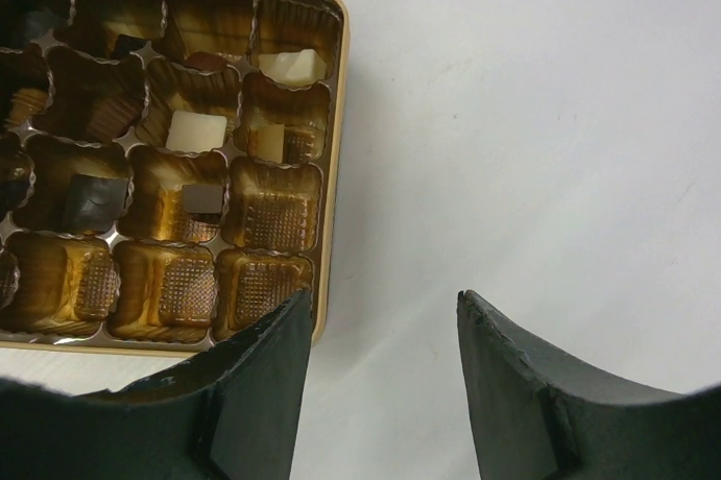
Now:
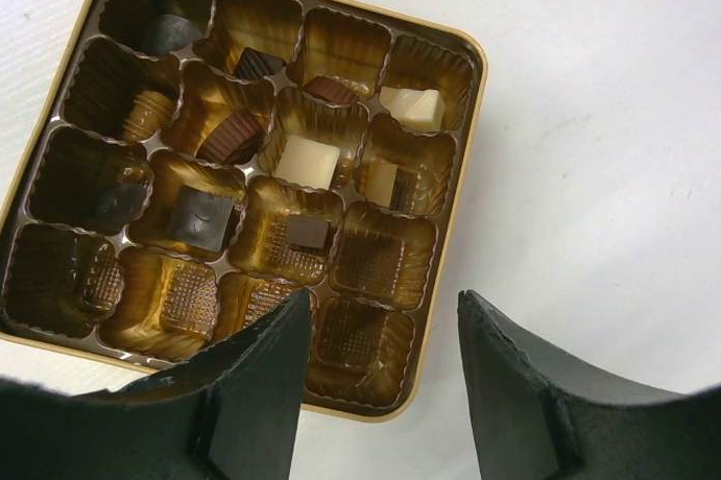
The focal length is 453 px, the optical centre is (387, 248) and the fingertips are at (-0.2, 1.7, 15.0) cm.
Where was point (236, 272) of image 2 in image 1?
[128, 241]
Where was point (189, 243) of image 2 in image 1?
[87, 228]
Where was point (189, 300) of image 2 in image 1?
[101, 287]
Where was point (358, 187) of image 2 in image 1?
[244, 146]
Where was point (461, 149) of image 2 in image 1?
[334, 94]
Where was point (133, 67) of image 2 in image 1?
[2, 66]
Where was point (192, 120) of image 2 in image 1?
[71, 109]
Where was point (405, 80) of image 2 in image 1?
[283, 46]
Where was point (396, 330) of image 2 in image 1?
[304, 278]
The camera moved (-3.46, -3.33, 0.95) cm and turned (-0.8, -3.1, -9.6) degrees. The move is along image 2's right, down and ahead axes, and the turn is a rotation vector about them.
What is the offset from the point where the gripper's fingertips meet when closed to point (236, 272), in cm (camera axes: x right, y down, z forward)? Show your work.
In image 1: (128, 241)
Lens distortion: small
With the camera's turn undone = (128, 241) rotated by (0.8, 3.1, 9.6) degrees = (164, 195)
Disparity in y = 195 - 272 = -77 px
Pixels from centre = 195 - 248 = -53 px
Depth = (focal length * move down - pixels from centre * move ahead) / disparity = (453 * (-3.33) - (-53) * 0.95) / (-77) = (-1508.49 - (-50.35)) / (-77) = -1458.14 / (-77) = 18.9 cm
Right of the camera = (x - centre x) * depth / focal length = (236 - 387) * 18.9 / 453 = -6.3 cm
Down from the camera = (y - centre y) * depth / focal length = (272 - 248) * 18.9 / 453 = 1.0 cm
Offset = (right, down, depth) - fingertips = (-6.3, 1.0, 18.9) - (-0.2, 1.7, 15.0) = (-6.1, -0.7, 3.9) cm
Between the fingers? no
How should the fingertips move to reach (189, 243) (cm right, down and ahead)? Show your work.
In image 1: (87, 228)
Lens distortion: small
With the camera's turn undone = (87, 228) rotated by (0.8, 3.1, 9.6) degrees = (128, 176)
Disparity in y = 176 - 243 = -67 px
Pixels from centre = 176 - 248 = -72 px
Depth = (focal length * move down - pixels from centre * move ahead) / disparity = (453 * (-3.33) - (-72) * 0.95) / (-67) = (-1508.49 - (-68.4)) / (-67) = -1440.09 / (-67) = 21.5 cm
Right of the camera = (x - centre x) * depth / focal length = (189 - 387) * 21.5 / 453 = -9.4 cm
Down from the camera = (y - centre y) * depth / focal length = (243 - 248) * 21.5 / 453 = -0.2 cm
Offset = (right, down, depth) - fingertips = (-9.4, -0.2, 21.5) - (-0.2, 1.7, 15.0) = (-9.2, -1.9, 6.5) cm
Between the fingers? no
